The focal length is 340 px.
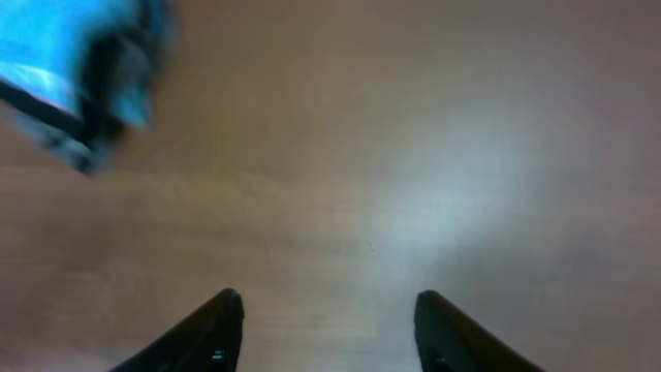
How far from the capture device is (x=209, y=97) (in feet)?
1.691

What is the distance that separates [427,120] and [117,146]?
0.505 m

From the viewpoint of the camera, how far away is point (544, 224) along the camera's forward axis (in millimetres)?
339

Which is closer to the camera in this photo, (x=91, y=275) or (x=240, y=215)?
(x=240, y=215)

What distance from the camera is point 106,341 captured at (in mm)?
506

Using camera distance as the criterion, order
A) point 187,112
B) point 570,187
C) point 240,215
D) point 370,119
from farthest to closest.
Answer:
point 187,112
point 240,215
point 370,119
point 570,187

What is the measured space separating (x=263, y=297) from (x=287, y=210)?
4.55 inches

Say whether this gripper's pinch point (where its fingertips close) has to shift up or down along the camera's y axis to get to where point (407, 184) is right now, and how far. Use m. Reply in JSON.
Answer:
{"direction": "up", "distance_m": 0.035}

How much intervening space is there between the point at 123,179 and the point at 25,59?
202 mm

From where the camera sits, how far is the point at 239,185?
1.544ft

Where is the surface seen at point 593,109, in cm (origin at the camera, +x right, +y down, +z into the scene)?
(27.3, -7.8, 34.0)

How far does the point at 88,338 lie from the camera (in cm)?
52.0

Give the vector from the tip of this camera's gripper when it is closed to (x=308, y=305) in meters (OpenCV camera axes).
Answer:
(-0.023, 0.113, 0.314)

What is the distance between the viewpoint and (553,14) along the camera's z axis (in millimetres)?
367

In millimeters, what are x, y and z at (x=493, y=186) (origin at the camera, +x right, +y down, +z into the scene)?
(179, 2, 361)

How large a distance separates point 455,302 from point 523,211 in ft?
0.389

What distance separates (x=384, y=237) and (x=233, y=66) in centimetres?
34.0

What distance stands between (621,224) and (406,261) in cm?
20.7

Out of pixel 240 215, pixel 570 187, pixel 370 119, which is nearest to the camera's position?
pixel 570 187

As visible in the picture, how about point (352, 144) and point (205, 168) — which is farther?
point (205, 168)

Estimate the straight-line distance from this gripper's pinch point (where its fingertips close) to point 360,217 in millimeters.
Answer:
312

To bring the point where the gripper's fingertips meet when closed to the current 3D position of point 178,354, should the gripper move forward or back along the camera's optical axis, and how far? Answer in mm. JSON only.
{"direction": "back", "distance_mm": 36}

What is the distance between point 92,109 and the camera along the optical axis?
0.471 meters

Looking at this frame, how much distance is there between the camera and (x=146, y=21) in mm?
510

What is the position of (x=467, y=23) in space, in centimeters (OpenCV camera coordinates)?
(16.7, -19.3, 39.8)

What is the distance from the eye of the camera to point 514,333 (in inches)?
13.08

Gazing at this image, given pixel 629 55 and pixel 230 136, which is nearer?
pixel 629 55
